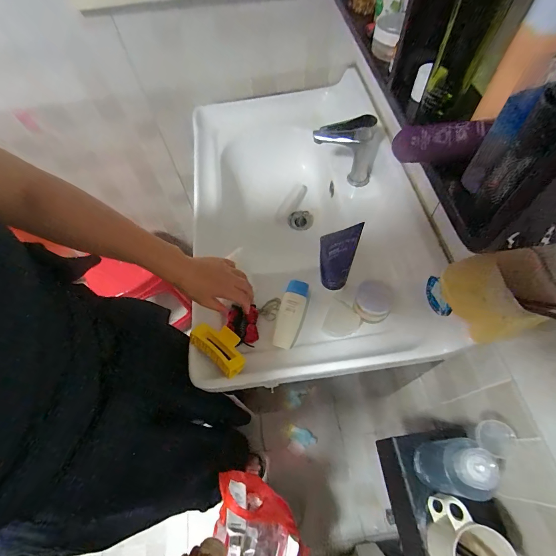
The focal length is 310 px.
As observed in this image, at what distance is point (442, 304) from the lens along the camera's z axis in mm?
526

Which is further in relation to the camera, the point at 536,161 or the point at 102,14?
the point at 102,14

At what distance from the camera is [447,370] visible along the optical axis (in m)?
0.598

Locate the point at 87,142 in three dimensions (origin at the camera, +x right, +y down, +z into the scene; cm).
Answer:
(-58.7, -41.7, 93.2)

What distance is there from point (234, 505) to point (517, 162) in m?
0.804

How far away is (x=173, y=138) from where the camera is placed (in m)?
0.977

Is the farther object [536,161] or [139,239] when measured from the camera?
[139,239]

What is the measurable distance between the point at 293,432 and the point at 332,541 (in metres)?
0.335

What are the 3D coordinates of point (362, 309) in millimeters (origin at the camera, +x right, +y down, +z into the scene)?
(150, 55, 556)

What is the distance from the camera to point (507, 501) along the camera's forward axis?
470 mm

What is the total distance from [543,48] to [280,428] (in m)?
1.201

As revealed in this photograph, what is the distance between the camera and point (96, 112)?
870 millimetres

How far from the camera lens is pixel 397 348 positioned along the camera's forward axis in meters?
0.531

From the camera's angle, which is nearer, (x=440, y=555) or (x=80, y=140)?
(x=440, y=555)

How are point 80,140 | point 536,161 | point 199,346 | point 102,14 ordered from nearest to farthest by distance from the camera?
1. point 536,161
2. point 199,346
3. point 102,14
4. point 80,140

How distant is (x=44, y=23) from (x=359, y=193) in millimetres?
826

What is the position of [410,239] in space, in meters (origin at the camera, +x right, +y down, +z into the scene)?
(0.262, -0.078, 0.624)

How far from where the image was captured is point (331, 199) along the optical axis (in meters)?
0.812

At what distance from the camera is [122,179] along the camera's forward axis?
1.024 meters

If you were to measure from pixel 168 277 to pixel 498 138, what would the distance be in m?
0.425

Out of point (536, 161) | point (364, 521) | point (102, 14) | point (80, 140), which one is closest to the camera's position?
point (536, 161)

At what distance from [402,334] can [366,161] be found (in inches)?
15.22

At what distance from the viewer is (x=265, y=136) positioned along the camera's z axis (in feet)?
2.818
